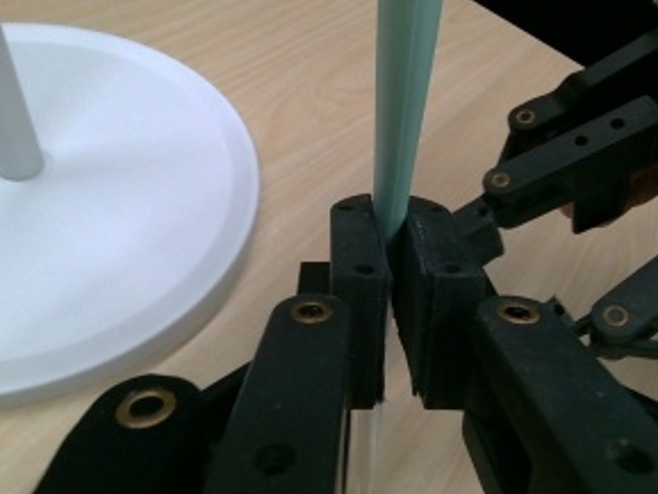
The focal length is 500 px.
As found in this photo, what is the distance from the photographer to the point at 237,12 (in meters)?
0.345

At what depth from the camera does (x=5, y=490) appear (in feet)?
0.532

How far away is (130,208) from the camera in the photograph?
0.222m

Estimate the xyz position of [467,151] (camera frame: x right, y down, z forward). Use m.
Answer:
(0.089, -0.061, 0.309)

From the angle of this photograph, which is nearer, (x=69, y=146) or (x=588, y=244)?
(x=69, y=146)

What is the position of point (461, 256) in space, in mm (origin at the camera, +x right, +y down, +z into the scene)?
(23, 2, 86)

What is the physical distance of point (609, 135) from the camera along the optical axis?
133mm

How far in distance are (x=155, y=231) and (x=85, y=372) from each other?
65mm

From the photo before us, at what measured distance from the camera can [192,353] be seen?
0.200m

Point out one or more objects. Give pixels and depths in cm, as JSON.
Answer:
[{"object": "spatula", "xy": [406, 92], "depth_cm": 7.8}]

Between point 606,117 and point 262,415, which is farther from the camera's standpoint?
point 606,117

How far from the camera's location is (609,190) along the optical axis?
0.151m

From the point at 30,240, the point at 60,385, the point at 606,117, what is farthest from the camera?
the point at 30,240

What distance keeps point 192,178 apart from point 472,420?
0.631 feet

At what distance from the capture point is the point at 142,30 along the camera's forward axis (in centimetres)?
31.1

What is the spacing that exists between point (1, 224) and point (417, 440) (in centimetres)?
18.9

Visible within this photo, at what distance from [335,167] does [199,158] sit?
7.4 cm

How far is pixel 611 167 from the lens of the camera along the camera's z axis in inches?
5.44
